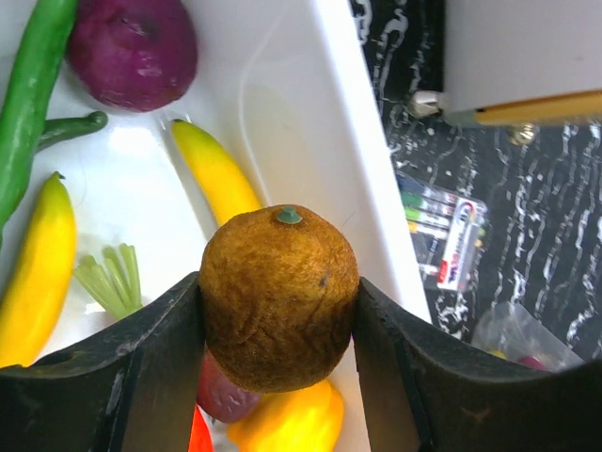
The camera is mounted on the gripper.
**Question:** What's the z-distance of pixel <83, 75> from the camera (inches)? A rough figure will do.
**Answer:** Looks like 8 inches.

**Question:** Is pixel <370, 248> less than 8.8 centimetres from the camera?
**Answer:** no

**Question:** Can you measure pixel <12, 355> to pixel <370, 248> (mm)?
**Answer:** They're about 205 millimetres apart.

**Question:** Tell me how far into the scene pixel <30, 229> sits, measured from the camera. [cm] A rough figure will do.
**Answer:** 22 centimetres.

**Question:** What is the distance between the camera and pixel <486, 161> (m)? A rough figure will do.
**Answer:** That's 0.44 metres.

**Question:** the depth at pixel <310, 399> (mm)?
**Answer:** That's 297 millimetres.

